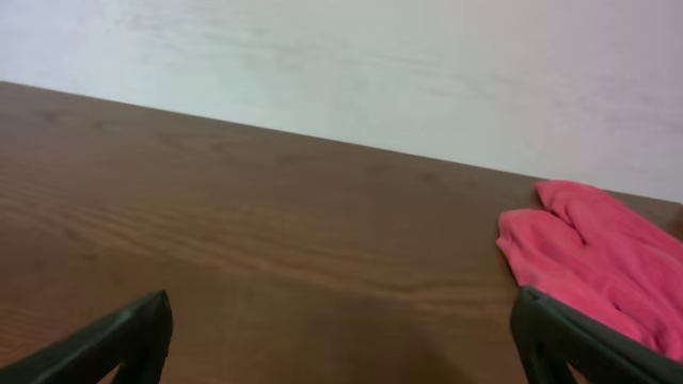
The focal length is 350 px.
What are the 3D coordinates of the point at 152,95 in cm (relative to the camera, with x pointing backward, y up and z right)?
(-61.8, 17.1, -33.4)

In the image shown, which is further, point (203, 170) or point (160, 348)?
point (203, 170)

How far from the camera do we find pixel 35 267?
29.4 cm

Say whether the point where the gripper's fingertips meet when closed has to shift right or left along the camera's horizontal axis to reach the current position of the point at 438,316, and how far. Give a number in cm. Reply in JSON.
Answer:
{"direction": "right", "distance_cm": 9.0}

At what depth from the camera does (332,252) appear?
1.195ft

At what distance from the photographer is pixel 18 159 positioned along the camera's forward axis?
1.402 ft

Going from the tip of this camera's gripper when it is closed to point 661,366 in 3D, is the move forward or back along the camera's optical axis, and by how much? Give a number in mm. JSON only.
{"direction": "back", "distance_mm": 35}

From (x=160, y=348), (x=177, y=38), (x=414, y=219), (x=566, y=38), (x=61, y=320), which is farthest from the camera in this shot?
(x=177, y=38)

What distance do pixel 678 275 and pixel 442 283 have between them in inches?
9.99

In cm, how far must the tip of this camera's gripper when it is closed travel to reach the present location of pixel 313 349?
19.4

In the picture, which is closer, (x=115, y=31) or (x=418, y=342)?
(x=418, y=342)

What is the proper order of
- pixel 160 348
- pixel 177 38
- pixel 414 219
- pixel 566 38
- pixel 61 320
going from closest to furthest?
pixel 160 348
pixel 61 320
pixel 414 219
pixel 566 38
pixel 177 38

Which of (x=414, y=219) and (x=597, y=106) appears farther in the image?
(x=597, y=106)

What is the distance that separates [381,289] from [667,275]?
308 millimetres

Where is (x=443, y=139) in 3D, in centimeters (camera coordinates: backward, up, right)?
(-58.5, 8.7, 17.8)

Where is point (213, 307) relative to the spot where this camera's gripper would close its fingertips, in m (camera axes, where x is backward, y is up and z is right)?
(-0.190, -0.062, -0.103)

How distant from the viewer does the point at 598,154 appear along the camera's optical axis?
0.56 metres

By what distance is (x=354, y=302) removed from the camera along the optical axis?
311 mm

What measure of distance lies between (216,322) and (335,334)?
9.6 cm

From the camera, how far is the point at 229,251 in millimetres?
343

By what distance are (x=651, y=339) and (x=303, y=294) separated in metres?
0.30

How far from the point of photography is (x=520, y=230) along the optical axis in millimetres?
415

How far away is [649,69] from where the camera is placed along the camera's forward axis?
492 millimetres

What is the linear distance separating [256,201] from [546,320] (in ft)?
1.23

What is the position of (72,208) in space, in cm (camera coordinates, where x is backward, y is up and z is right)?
(-36.4, -1.9, -28.2)

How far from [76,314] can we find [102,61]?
1.677ft

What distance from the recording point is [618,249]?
39.0 cm
